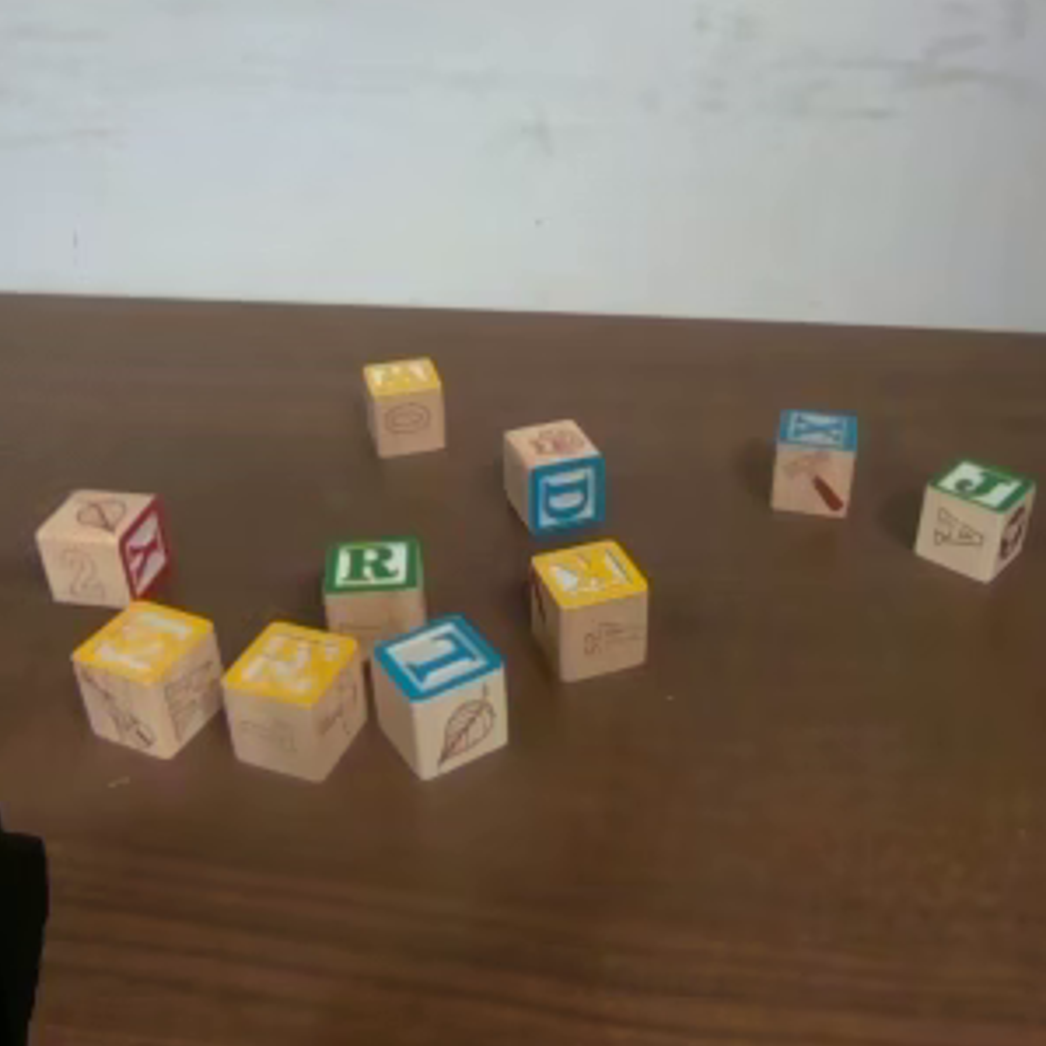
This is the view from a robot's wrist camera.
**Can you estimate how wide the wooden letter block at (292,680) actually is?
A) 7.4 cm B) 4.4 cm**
B

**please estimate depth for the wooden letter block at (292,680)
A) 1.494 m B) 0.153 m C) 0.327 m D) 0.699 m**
C

